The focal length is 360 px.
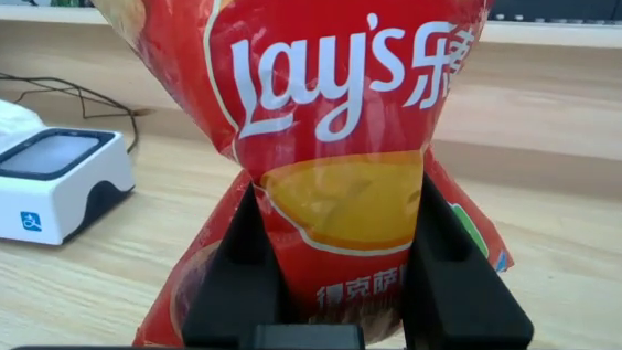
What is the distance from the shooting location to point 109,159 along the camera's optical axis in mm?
371

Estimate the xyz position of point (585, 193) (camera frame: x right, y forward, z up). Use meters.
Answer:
(0.325, 0.428, -0.022)

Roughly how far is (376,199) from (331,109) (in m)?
0.020

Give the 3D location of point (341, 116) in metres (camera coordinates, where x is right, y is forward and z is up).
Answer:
(0.006, 0.066, 0.011)

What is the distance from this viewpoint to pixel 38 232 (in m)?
0.318

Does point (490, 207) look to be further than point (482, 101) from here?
No

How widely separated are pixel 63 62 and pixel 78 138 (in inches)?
19.42

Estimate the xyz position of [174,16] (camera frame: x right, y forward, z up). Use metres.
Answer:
(-0.025, 0.066, 0.029)

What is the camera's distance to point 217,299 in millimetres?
72

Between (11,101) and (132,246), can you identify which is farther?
(11,101)

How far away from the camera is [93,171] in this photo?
350 millimetres

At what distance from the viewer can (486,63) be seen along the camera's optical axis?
1.632 ft

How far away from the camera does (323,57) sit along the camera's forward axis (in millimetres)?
63

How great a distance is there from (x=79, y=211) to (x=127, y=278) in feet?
0.314

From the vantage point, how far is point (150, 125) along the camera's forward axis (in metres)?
0.629

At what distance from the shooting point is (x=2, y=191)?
0.312m

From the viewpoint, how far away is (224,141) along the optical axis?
74mm

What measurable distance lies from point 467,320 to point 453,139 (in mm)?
535

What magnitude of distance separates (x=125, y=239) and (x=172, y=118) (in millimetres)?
369

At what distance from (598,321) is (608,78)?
351mm

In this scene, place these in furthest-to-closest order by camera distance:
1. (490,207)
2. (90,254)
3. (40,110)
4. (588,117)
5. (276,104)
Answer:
(40,110) > (588,117) > (490,207) > (90,254) > (276,104)

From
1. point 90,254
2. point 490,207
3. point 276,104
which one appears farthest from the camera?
point 490,207
